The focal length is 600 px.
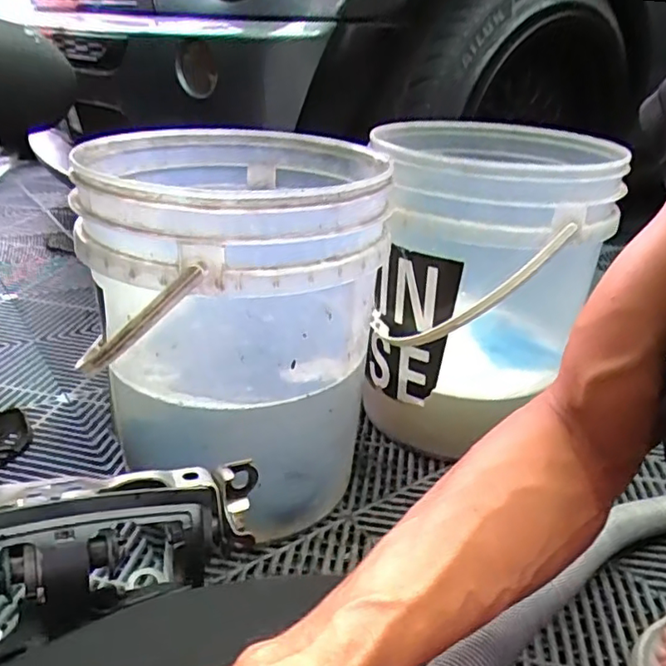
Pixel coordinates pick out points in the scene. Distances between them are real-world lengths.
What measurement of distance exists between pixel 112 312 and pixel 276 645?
344 mm

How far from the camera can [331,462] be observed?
0.633 m

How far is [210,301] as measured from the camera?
47.9 cm

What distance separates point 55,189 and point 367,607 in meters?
1.803

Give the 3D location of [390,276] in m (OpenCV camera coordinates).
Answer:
(0.068, -0.066, 0.714)

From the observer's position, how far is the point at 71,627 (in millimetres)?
379

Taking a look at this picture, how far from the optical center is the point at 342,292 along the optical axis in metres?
0.529

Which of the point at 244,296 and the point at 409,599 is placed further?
the point at 244,296

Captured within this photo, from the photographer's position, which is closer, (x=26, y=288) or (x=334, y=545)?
(x=334, y=545)

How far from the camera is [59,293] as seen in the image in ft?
3.831

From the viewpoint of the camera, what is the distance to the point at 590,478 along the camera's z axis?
1.133 feet

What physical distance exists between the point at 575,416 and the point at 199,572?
267 millimetres

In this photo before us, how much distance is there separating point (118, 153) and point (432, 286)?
0.361 m

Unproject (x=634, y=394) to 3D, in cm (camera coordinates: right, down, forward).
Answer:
(15.8, 3.2, 31.7)

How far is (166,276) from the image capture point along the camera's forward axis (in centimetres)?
46.9

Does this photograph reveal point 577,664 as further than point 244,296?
Yes

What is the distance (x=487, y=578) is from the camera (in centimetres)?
31.0

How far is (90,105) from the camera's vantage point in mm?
1191

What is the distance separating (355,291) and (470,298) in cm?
19.1

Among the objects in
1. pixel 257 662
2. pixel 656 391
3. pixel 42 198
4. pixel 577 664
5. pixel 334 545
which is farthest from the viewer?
pixel 42 198

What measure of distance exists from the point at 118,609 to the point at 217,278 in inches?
9.39

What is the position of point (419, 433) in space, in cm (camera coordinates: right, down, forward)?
(11.1, 12.9, 77.4)

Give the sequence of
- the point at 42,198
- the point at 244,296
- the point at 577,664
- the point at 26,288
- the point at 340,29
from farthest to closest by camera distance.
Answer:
the point at 42,198
the point at 26,288
the point at 340,29
the point at 577,664
the point at 244,296
